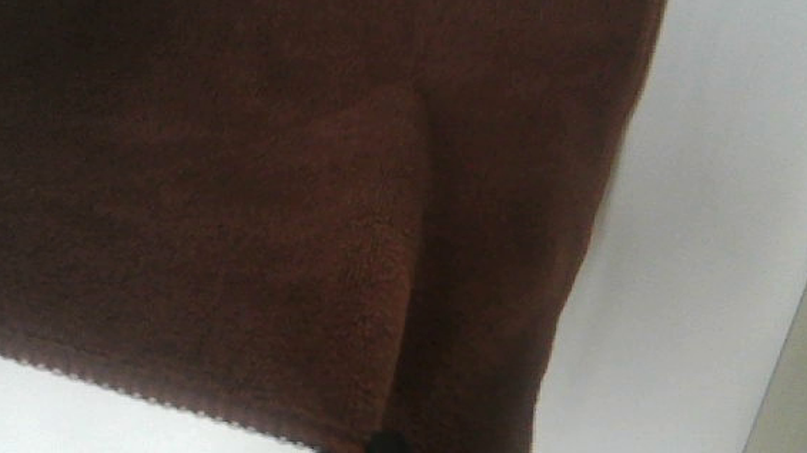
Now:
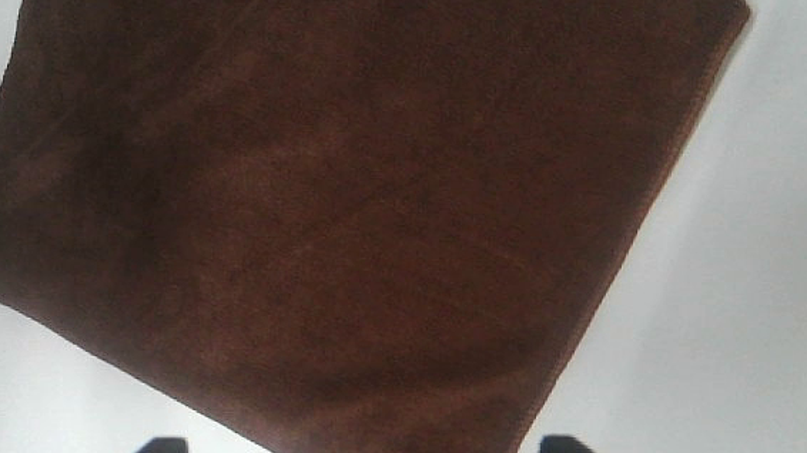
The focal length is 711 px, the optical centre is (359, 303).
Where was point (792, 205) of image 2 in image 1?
[605, 329]
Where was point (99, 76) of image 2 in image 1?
out of view
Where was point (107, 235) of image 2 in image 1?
out of view
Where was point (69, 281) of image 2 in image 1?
out of view
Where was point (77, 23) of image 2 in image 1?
out of view
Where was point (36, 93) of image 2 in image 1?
out of view
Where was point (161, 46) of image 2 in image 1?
out of view
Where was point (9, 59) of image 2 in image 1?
out of view
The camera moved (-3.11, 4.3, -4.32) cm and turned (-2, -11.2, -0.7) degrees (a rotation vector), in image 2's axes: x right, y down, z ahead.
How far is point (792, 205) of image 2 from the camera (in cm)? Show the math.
In image 1: (605, 329)
Lens distortion: small
Corrected for the turn = (605, 329) rotated by (2, 11.2, 0.7) degrees = (774, 310)
Disparity in y = 310 − 205 = 105 px
Pixels from centre = 310 − 303 = 7 px
Depth = (focal length × move down − pixels from centre × move ahead) / disparity = (711 × 4.3 − 7 × (-4.32)) / 105 = (3057.3 − (-30.24)) / 105 = 3087.54 / 105 = 29.4 cm
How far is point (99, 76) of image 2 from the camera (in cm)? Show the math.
In image 1: out of view, so can't triangulate
Depth ≈ 38.0 cm
